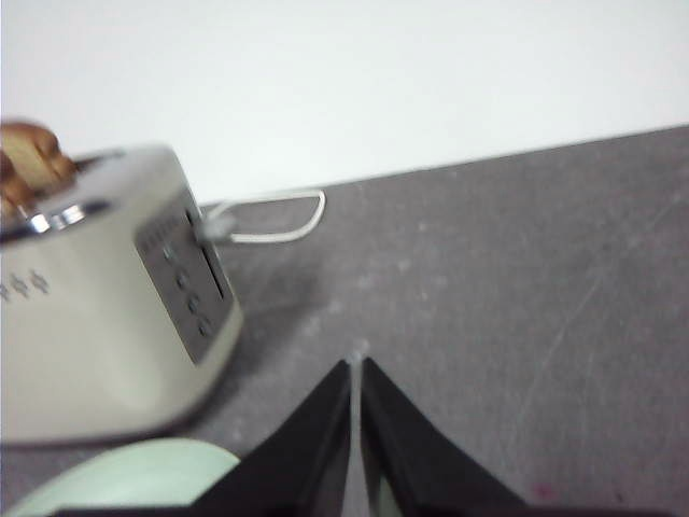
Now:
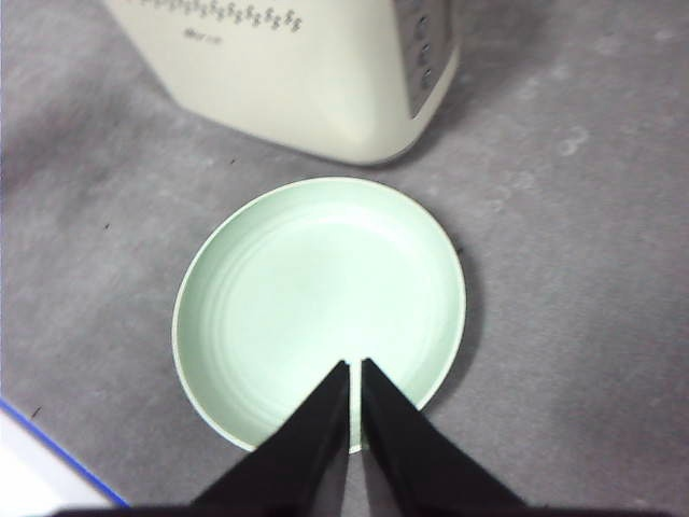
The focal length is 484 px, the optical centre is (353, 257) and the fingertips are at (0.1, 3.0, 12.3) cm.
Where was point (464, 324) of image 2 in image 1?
out of view
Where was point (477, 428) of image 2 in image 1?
out of view
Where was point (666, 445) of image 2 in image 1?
out of view
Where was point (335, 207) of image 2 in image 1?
[124, 484]
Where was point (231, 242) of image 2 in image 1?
out of view
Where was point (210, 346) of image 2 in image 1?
out of view
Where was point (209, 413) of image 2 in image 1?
out of view
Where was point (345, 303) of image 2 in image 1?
out of view
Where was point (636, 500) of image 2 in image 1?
out of view
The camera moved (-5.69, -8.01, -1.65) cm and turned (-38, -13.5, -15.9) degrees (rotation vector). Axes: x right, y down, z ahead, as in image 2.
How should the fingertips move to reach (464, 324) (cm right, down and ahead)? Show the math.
Match in image 1: out of view, so can't triangulate
Depth by eye ~ 32.4 cm
Right of the camera = (x - centre x) * depth / focal length = (464 - 353) * 32.4 / 484 = 7.4 cm
Down from the camera = (y - centre y) * depth / focal length = (324 - 257) * 32.4 / 484 = 4.5 cm
From the fingertips = (right, down, depth) - fingertips = (7.4, 4.5, 32.4) - (0.1, 3.0, 12.3) = (7.3, 1.5, 20.1) cm
Between the fingers? no
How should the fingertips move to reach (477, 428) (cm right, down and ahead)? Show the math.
Match in image 1: out of view, so can't triangulate
Depth by eye ~ 29.4 cm
Right of the camera = (x - centre x) * depth / focal length = (477 - 353) * 29.4 / 484 = 7.5 cm
Down from the camera = (y - centre y) * depth / focal length = (428 - 257) * 29.4 / 484 = 10.4 cm
From the fingertips = (right, down, depth) - fingertips = (7.5, 10.4, 29.4) - (0.1, 3.0, 12.3) = (7.4, 7.4, 17.1) cm
Between the fingers? no
